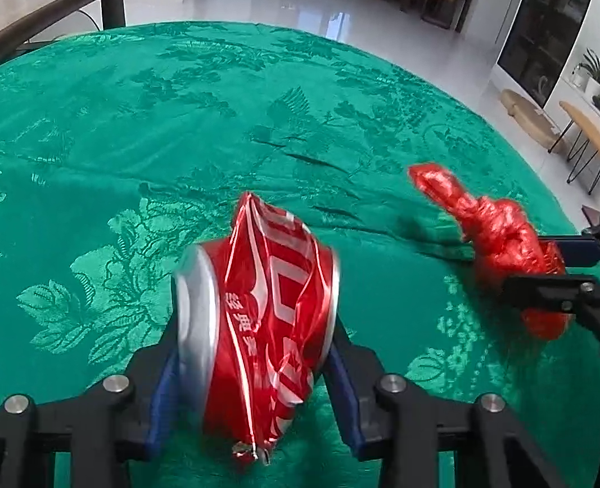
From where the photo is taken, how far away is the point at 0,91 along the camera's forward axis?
0.706ft

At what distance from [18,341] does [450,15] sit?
4.380 metres

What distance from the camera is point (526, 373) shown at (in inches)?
6.08

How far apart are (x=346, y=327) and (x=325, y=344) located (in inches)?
2.39

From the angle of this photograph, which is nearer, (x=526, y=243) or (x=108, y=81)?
(x=526, y=243)

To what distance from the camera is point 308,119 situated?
0.258 m

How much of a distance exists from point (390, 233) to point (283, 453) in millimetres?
130

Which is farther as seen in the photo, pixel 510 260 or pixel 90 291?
pixel 510 260

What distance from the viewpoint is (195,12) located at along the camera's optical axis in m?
1.702

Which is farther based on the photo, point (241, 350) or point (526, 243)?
point (526, 243)

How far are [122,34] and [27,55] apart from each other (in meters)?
0.126

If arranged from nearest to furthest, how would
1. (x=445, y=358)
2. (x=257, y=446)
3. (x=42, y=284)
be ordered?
(x=257, y=446)
(x=42, y=284)
(x=445, y=358)

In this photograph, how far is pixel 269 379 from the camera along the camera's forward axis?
0.280 feet

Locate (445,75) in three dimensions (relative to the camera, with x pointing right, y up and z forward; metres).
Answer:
(0.946, 1.027, 1.843)

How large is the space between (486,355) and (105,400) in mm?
173

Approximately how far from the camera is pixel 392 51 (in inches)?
73.77

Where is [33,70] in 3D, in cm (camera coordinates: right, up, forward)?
(-27.4, 18.2, 24.6)

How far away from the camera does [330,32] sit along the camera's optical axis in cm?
186.7

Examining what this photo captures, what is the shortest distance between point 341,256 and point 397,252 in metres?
0.034

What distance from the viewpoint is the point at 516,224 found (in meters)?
0.159

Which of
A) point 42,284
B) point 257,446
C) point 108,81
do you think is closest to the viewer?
point 257,446

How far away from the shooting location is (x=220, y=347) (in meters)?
0.083

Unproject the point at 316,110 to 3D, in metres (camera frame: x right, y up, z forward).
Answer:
(0.016, 0.110, 0.271)
